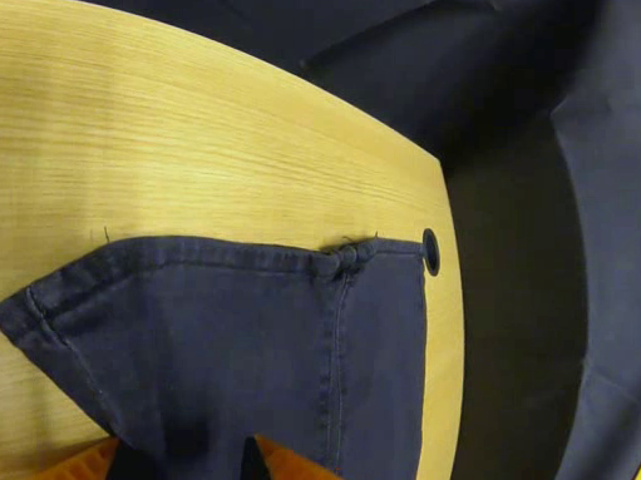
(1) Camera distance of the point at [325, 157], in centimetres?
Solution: 30.2 centimeters
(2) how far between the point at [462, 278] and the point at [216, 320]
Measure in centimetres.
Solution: 49.8 centimeters
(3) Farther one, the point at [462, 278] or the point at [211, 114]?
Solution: the point at [462, 278]
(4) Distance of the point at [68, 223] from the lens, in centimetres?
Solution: 12.8 centimeters
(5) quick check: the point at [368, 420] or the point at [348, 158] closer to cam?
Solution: the point at [368, 420]
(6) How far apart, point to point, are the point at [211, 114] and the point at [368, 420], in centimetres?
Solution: 25.7 centimeters
